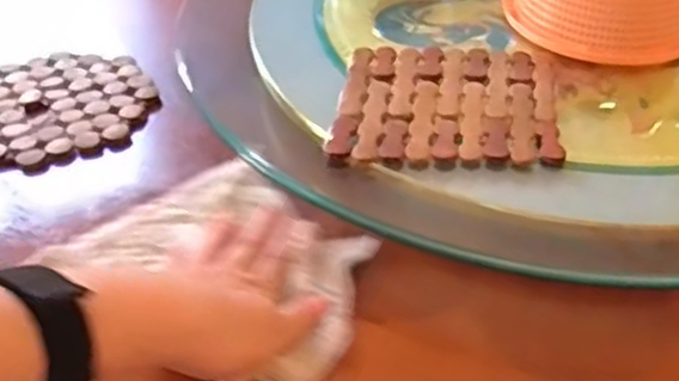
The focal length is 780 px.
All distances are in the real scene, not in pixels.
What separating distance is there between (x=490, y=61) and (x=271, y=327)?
0.936ft

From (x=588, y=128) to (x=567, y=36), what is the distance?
0.115 m

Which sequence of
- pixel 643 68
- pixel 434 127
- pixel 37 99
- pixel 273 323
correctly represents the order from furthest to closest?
pixel 37 99
pixel 643 68
pixel 434 127
pixel 273 323

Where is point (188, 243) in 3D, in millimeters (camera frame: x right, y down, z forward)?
(-91, 34, 520)

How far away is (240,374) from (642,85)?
1.190 ft

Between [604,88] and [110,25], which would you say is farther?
[110,25]

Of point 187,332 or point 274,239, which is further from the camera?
point 274,239

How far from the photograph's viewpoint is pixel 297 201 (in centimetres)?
53.8

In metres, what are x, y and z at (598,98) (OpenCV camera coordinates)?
(0.189, -0.069, 0.555)

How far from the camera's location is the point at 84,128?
24.70 inches

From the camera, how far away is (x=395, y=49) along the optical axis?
609 millimetres

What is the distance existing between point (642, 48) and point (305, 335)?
35.1cm

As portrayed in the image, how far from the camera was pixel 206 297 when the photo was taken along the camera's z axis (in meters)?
0.379

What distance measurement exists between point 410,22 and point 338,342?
31.4 cm

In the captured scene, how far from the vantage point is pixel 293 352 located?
1.440ft

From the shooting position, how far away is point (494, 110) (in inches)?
21.19

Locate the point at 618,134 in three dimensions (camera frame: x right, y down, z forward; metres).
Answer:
(0.195, -0.041, 0.526)

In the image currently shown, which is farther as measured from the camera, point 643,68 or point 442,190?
point 643,68

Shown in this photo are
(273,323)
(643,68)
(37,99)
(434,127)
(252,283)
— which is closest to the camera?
(273,323)

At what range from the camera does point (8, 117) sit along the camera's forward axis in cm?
64.8

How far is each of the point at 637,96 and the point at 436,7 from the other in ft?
0.663

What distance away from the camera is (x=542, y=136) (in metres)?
0.509

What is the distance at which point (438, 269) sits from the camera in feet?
1.615
